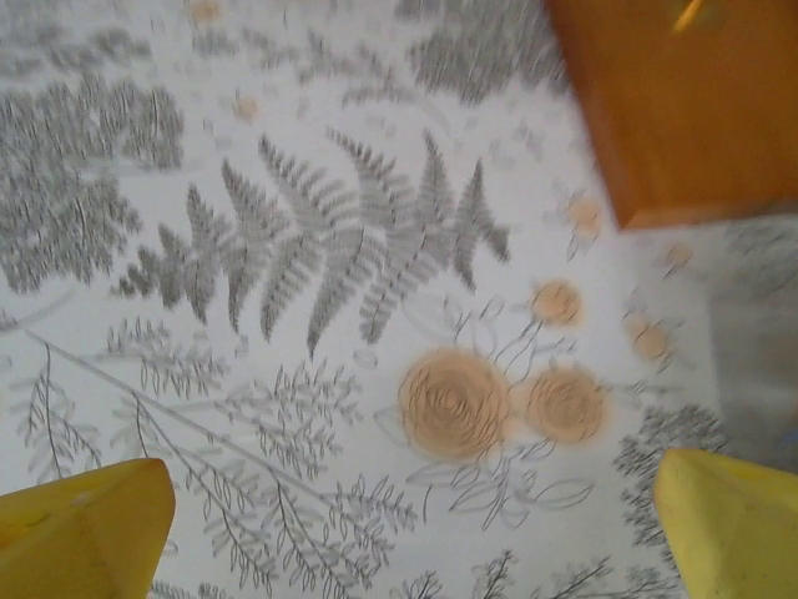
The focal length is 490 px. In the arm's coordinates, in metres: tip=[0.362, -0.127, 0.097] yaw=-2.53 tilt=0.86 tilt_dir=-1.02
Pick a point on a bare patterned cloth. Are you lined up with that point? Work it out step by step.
Bare patterned cloth: pixel (405, 481)
Spot straight below the gripper: (398, 492)
Gap right in the picture ~ 0.003 m
Gap up in the picture ~ 0.003 m
Picture right, in the arm's axes = (cos(yaw), sin(yaw)) = (cos(-2.53), sin(-2.53)) = (-0.819, -0.574)
Picture up, in the arm's axes = (-sin(yaw), cos(yaw)) = (0.574, -0.819)
Move = gap right * picture right + gap up * picture up = 0.003 * (-0.819, -0.574) + 0.003 * (0.574, -0.819) = (-0.001, -0.004) m
Target = tip + move = (0.362, -0.127) + (-0.001, -0.004) = (0.361, -0.131) m
Length of the move = sqrt((-0.001)**2 + (-0.004)**2) = 0.004 m
Lined up (within 0.02 m)? 0.004 < 0.02, so yes
